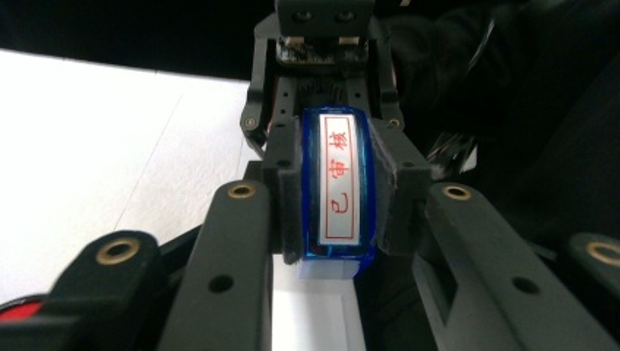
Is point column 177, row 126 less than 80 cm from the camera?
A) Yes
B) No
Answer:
A
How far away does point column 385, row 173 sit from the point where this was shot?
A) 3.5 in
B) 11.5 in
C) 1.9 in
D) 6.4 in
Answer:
A
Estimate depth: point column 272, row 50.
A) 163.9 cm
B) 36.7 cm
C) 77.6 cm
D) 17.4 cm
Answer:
D
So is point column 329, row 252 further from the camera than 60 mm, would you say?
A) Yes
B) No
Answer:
A
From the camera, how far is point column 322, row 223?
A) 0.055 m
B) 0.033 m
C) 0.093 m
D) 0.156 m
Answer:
C
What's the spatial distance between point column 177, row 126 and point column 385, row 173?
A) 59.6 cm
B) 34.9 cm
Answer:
B
